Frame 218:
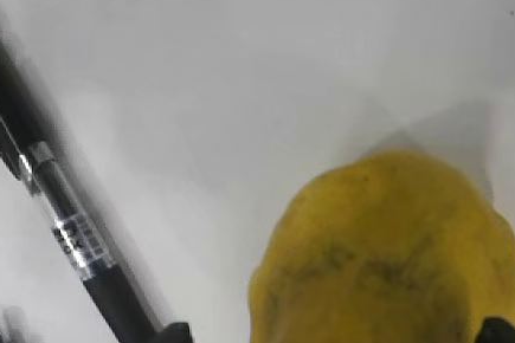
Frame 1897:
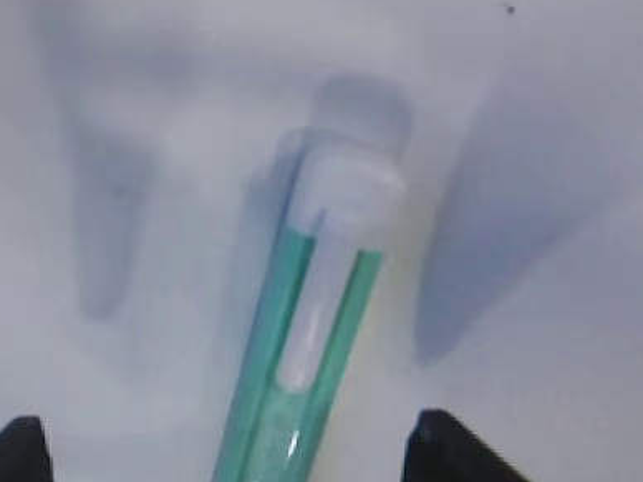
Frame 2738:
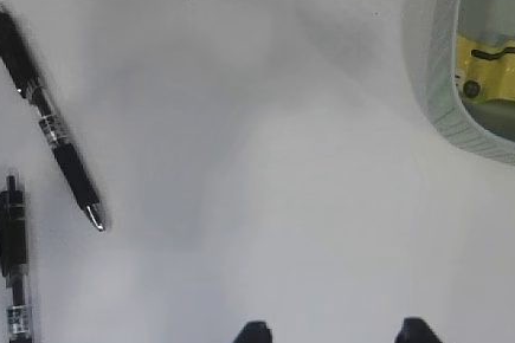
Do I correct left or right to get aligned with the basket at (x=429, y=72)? right
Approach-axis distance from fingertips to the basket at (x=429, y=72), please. 9 inches
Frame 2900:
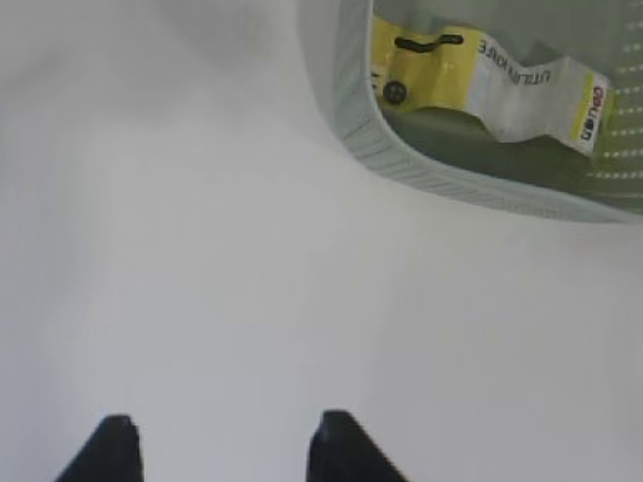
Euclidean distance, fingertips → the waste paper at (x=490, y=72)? 11 inches
